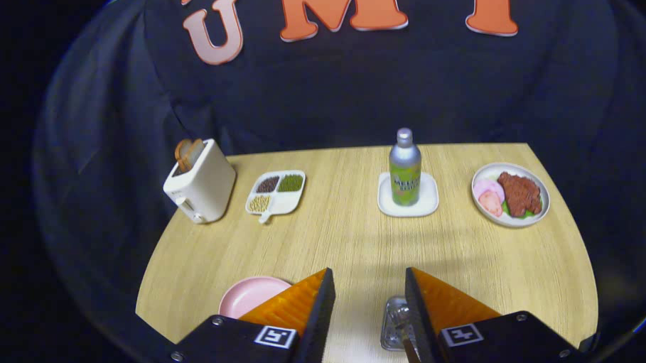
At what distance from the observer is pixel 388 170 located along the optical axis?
0.563 meters

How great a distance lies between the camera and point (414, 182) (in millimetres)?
403

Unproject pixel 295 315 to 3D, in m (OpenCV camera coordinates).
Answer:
(-0.016, 0.070, 0.090)

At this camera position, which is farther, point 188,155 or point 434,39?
point 188,155

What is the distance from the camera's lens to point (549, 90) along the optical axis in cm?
37.0

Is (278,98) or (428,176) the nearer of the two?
(428,176)

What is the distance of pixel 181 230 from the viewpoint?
0.593 m

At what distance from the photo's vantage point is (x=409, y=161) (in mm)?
366

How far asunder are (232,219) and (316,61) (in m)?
0.540

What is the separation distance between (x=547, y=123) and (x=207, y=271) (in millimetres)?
1060

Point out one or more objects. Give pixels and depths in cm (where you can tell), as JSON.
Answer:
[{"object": "wooden table", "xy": [350, 240], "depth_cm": 44.1}, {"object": "white toaster", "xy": [200, 187], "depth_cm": 52.1}, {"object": "wire cutlery holder", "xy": [394, 325]}, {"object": "pink plate", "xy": [249, 293], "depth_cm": 38.7}, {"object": "brownish handle", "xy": [411, 355]}, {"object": "bottle", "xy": [404, 169], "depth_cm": 37.7}]

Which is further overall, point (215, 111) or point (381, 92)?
point (215, 111)

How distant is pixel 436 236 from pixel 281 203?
36.2cm

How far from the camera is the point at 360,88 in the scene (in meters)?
0.607

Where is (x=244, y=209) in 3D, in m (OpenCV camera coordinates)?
(-0.212, 0.086, 0.599)

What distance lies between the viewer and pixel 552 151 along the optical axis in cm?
49.6

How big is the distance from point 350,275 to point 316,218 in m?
0.172

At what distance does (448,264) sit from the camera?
0.334 metres
